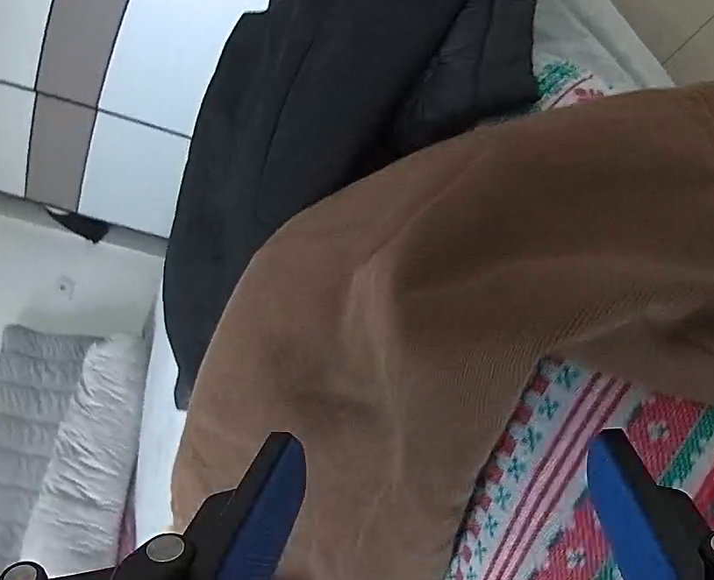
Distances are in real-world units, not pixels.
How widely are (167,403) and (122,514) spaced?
67.4 centimetres

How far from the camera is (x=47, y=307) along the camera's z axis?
2.235 meters

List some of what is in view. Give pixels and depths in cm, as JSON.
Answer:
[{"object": "wardrobe", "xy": [35, 34], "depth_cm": 170.8}, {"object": "dark padded jacket", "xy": [341, 53], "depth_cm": 25.8}]

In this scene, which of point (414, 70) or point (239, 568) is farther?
point (414, 70)

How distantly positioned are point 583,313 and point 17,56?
95.05 inches

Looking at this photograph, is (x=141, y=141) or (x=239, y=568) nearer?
(x=239, y=568)

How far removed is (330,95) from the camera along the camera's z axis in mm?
256

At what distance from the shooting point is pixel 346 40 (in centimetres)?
25.9

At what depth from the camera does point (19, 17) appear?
1.637 meters

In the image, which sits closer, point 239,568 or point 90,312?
point 239,568

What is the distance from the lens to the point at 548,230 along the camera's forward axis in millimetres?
150

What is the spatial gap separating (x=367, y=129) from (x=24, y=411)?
2.164 metres

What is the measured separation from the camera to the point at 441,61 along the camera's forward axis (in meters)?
0.243

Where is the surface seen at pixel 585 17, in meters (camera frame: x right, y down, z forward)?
(0.154, -0.195, 0.323)

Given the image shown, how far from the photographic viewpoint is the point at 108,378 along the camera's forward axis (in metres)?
1.495

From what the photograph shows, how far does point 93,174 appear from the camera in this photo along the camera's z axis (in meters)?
2.286

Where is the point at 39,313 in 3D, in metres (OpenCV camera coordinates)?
(-1.480, 0.101, 2.193)

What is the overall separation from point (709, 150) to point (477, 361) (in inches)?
4.08
